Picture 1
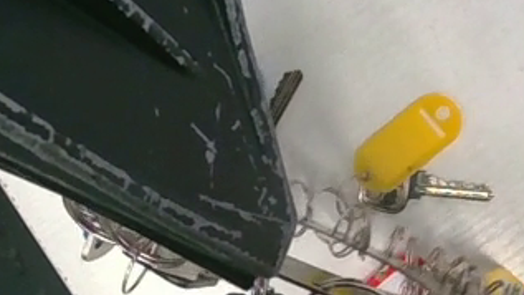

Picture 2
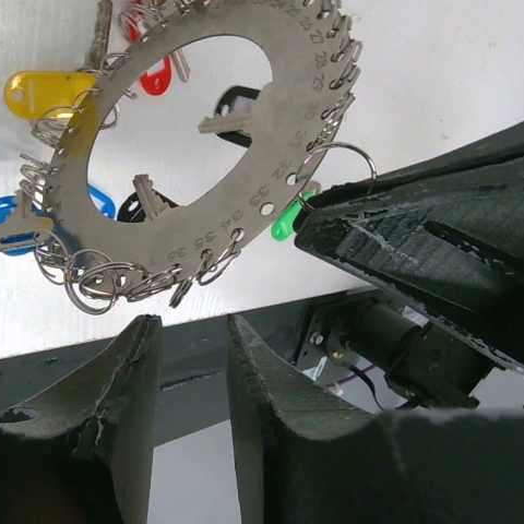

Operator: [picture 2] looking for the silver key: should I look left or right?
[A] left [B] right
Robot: A
